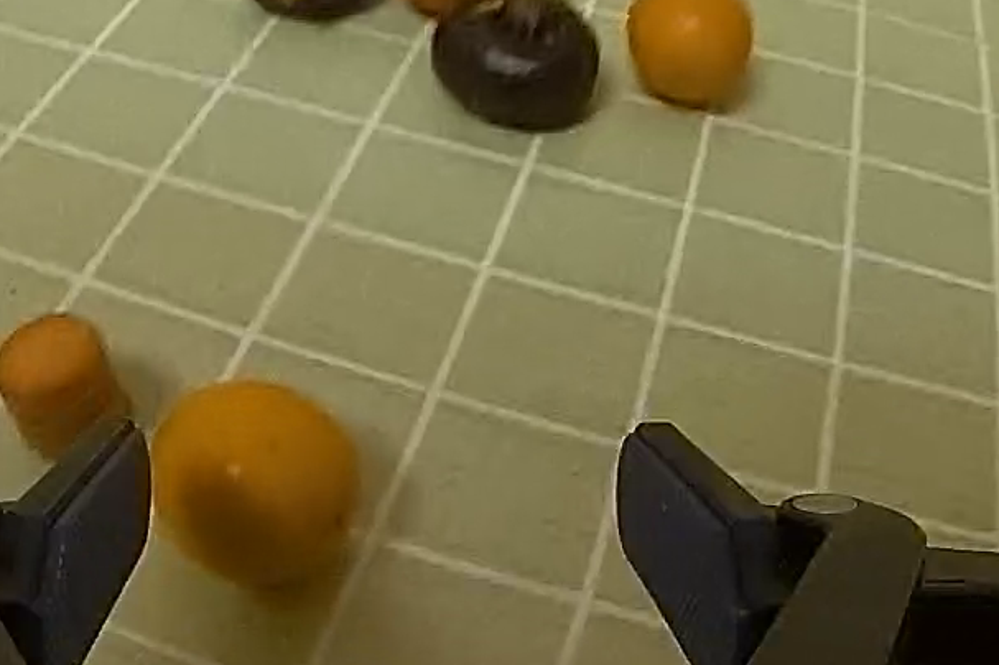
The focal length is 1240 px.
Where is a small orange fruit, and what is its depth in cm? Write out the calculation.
Position in the image: (252, 466)
Edge pixels: (156, 432), (347, 527)
Span in the image = √((347 − 156)² + (527 − 432)²) = 213 px
True span ≈ 3.4 cm
Depth = focal length × true span / span in the image = 1240 × 3.4 / 213 = 19.8 cm
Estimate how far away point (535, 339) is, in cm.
23.8
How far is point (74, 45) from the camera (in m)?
0.30
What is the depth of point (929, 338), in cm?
24.0
